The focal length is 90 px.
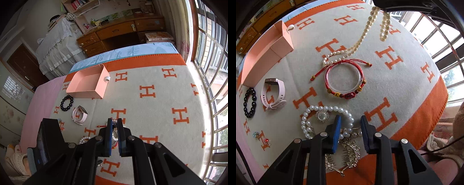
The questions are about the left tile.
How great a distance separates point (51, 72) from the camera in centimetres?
157.9

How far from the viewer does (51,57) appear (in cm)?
122.4

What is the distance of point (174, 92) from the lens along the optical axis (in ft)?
0.68

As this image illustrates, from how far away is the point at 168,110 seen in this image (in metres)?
0.19

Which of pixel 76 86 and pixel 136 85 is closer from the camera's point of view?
pixel 136 85

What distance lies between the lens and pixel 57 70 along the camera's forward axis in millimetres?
1465

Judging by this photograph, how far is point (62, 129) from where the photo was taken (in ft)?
0.99

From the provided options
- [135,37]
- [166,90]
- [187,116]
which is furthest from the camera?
[135,37]

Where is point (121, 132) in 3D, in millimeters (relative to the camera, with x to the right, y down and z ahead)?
(8, 36, 86)

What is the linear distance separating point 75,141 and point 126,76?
0.956 feet

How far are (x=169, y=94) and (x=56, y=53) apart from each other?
1695 millimetres

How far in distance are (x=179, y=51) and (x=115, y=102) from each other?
673 mm

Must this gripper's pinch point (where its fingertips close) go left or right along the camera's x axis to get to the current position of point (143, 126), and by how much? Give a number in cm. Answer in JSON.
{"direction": "right", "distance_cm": 7.1}

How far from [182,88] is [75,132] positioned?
14.96 inches

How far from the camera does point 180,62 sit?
24.2 centimetres

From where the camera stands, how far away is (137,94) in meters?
0.25

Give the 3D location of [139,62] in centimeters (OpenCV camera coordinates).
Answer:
(9.9, -14.4, 32.0)

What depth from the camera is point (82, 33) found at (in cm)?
111.3

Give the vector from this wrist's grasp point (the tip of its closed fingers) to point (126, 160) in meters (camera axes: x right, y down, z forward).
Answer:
(0.029, 0.116, 0.042)

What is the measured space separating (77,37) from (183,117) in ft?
5.19

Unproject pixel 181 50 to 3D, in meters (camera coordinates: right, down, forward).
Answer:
(0.510, -0.359, 0.438)

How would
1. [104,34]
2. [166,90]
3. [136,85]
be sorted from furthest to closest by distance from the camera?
[104,34] > [136,85] > [166,90]

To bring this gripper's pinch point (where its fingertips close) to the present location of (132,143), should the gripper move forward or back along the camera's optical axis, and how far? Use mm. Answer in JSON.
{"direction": "back", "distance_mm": 59}

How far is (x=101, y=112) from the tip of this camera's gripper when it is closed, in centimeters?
14.7

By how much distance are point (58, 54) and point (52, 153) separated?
161.2 cm

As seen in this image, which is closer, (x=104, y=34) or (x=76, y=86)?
(x=76, y=86)

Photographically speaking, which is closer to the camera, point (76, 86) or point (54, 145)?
point (54, 145)
